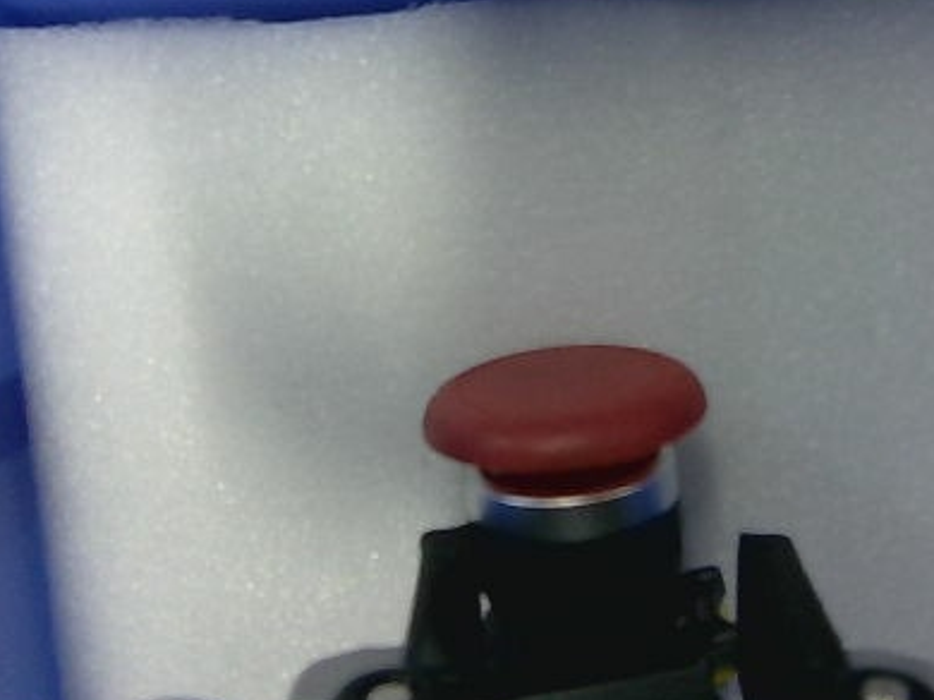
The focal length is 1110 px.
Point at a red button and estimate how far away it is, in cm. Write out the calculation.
Location: (566, 420)
Opposite edges: (425, 419), (698, 419)
Size in pixels = 698 - 425 = 273 px
Actual size ≈ 3.8 cm
Distance from the camera = focal length · actual size / size in pixels = 1110 · 3.8 / 273 = 15.5 cm
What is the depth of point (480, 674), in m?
0.121
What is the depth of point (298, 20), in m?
0.170
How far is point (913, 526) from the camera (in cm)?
17.2
